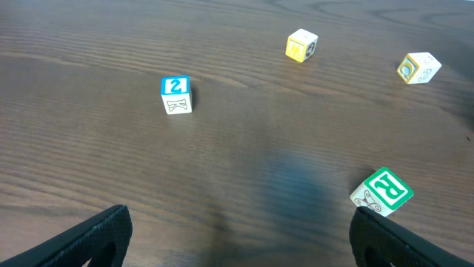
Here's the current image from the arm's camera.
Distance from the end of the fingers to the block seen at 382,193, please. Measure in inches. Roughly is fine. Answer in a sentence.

From the end effector fingertips to the block seen at 382,193 it is 6 inches.

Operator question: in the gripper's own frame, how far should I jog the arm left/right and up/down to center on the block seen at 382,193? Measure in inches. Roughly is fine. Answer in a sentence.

Aligning the claw with the block seen at 382,193 in the gripper's own frame takes 5 inches to the right and 2 inches down.

